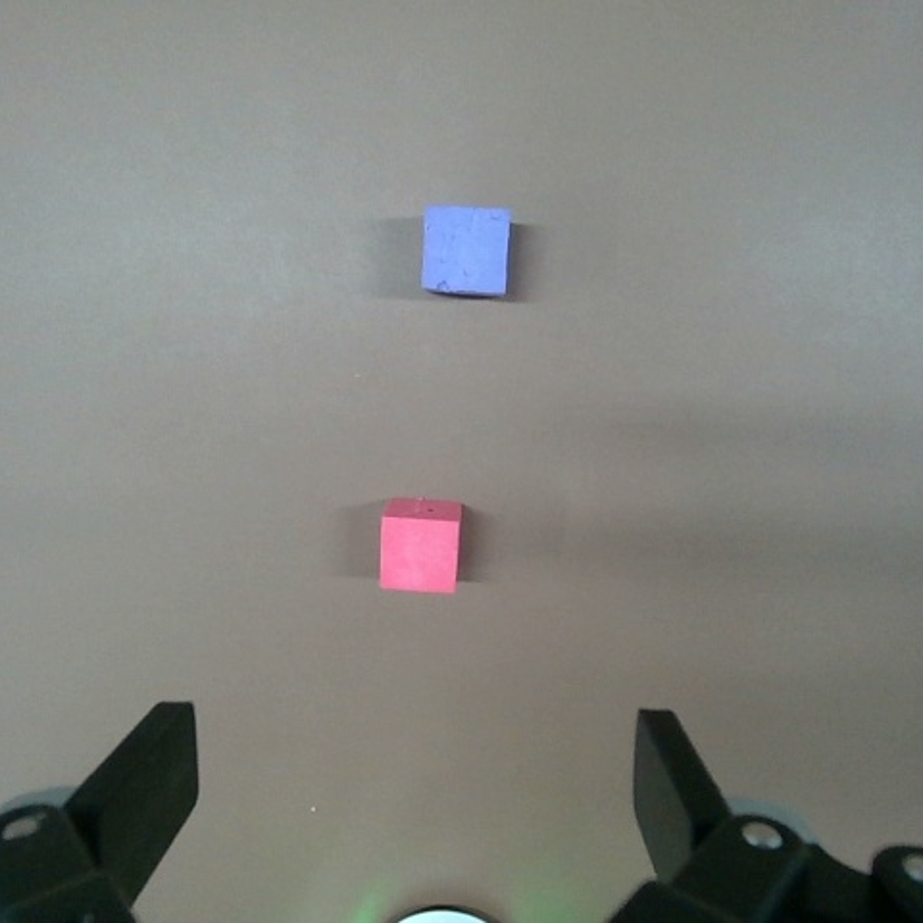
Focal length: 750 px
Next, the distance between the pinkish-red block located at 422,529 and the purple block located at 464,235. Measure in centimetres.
22.1
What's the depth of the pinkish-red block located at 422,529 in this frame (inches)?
22.7
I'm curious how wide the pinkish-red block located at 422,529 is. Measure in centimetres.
6.0
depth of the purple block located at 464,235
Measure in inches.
21.0
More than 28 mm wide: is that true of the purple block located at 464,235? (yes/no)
Yes
